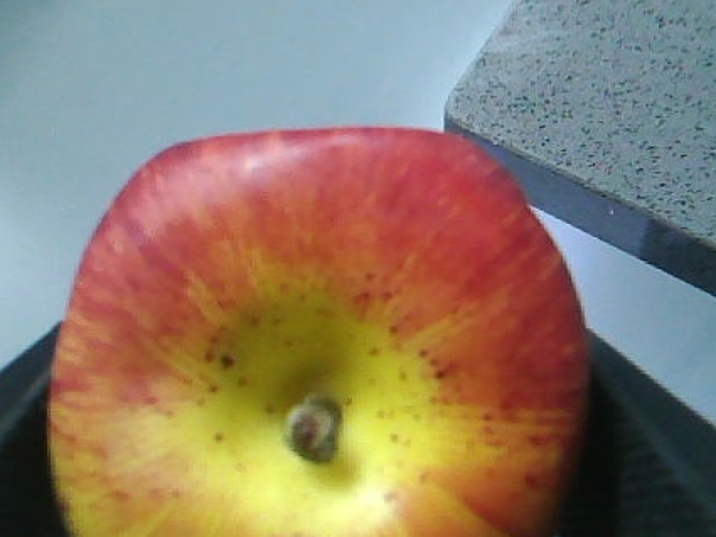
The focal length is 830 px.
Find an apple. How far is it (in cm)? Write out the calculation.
Position in the image: (320, 384)
Edge pixels: (53, 367), (587, 367)
Size in the image = 587 - 53 = 534 px
Real size ≈ 6.0 cm
Depth = focal length · real size / size in the image = 830 · 6.0 / 534 = 9.3 cm
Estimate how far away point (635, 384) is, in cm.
9.9
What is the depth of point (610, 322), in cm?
104.0
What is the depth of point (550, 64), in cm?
38.1
